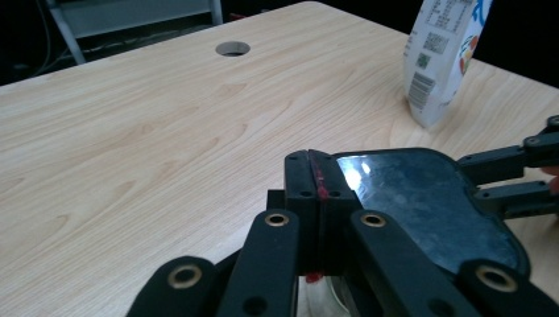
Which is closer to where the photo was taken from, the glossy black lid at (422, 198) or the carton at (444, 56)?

The glossy black lid is closest.

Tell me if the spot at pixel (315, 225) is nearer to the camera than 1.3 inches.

Nope

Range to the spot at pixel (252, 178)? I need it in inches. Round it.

About 10 inches from the camera.

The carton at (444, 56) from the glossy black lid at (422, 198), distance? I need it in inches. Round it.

~9 inches

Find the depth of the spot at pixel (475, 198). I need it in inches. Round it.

Depth: 4 inches.

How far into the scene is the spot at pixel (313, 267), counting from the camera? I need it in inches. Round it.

Looks like 3 inches.

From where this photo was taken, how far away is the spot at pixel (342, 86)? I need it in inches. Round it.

I'd say 14 inches.

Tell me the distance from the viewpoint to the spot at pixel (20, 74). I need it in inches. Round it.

53 inches, roughly.

